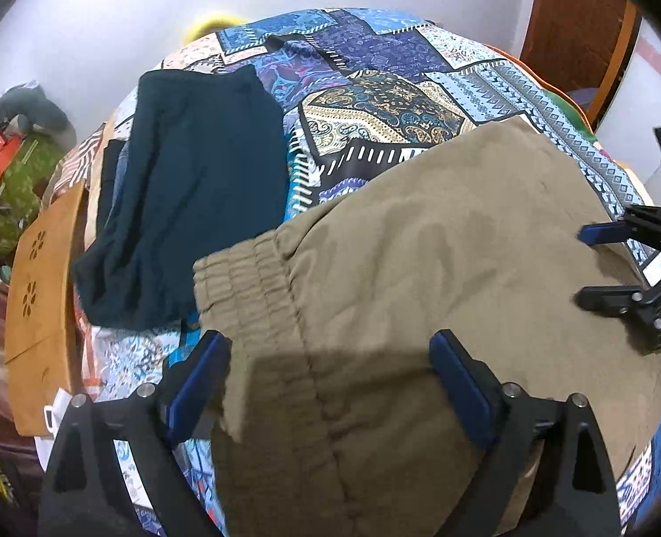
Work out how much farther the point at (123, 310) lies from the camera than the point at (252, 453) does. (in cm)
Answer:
about 11.3 cm
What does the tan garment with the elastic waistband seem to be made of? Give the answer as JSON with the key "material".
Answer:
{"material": "fabric"}
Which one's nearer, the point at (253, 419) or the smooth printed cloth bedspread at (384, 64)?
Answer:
the point at (253, 419)
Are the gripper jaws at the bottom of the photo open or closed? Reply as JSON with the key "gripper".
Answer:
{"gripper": "open"}
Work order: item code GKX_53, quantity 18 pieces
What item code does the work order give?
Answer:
The work order gives the item code GKX_53.
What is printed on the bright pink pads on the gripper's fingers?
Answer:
The pads are blue, not pink.
